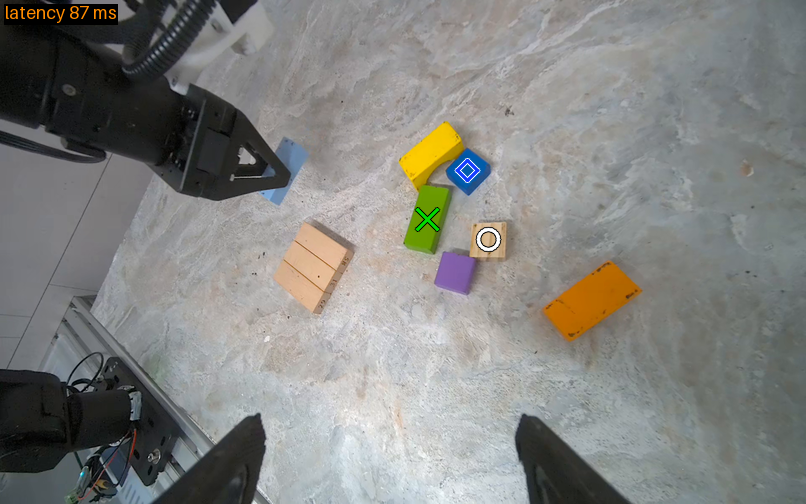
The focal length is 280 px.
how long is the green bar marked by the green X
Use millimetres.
63mm
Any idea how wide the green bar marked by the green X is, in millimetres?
32mm
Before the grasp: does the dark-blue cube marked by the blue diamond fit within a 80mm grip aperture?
Yes
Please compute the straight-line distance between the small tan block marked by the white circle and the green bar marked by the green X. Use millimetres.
60mm
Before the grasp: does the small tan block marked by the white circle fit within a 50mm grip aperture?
Yes
